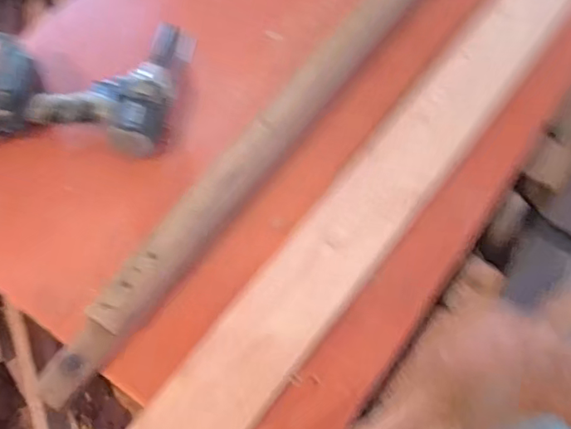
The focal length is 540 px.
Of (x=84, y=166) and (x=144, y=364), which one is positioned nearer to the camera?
(x=144, y=364)

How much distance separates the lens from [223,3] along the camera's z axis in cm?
83.1

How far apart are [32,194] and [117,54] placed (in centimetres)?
23.1

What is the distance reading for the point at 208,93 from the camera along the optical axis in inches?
29.94

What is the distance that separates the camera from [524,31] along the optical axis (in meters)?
0.830

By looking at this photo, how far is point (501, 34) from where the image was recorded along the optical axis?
0.822 meters

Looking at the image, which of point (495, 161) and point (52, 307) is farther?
point (495, 161)

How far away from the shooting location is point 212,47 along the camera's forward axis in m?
0.799

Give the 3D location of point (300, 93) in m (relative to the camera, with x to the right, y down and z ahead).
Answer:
(0.018, -0.155, 0.735)

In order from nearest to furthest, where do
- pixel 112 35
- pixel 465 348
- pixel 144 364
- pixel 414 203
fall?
1. pixel 465 348
2. pixel 144 364
3. pixel 414 203
4. pixel 112 35

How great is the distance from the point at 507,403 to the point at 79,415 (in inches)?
43.94

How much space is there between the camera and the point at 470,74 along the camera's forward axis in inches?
30.99

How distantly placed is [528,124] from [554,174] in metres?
0.121

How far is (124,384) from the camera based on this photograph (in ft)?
1.884

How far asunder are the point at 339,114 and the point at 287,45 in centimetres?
14.3

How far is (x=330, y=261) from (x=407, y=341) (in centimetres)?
12.8

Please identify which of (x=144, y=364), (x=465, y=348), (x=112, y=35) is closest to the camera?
(x=465, y=348)

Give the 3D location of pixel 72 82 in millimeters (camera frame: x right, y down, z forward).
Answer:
(-291, -176, 744)

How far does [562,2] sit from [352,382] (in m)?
0.667

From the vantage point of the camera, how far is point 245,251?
65.7 centimetres

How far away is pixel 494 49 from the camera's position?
0.807 meters

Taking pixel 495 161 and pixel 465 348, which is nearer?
pixel 465 348

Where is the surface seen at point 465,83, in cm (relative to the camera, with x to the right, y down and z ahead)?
(24.3, -17.4, 78.0)
